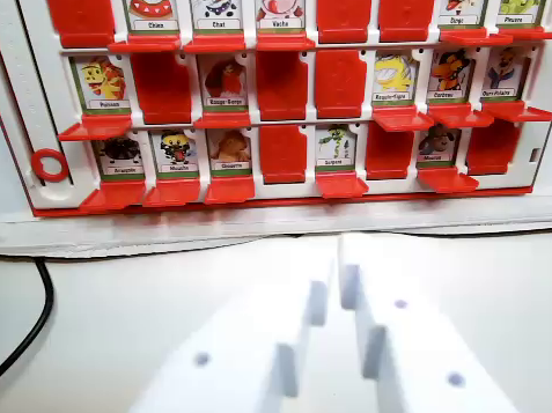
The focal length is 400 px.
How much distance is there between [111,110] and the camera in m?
0.226

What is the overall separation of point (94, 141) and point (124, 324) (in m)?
0.111

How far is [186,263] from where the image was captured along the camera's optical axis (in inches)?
10.27

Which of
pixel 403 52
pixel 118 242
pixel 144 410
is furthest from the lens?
pixel 118 242

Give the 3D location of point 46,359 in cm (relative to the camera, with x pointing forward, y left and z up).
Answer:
(24.3, 13.5, -9.0)

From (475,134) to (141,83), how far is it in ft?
0.638

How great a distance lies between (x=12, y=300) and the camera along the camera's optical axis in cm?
25.5

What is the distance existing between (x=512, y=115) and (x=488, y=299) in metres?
0.115

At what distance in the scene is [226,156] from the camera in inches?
9.54

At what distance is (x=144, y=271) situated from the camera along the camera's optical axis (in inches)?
10.25

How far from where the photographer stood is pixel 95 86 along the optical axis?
0.220 m

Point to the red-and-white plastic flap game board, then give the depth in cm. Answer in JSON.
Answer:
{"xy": [302, 192], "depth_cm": 24.9}

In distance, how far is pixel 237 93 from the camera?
0.735 ft

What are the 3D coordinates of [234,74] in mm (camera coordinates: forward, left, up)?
(220, 23, 72)

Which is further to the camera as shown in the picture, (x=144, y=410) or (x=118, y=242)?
(x=118, y=242)

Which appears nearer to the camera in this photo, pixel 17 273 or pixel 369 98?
pixel 369 98

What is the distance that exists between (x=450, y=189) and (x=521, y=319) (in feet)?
0.320

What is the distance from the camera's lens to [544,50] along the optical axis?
0.703 ft
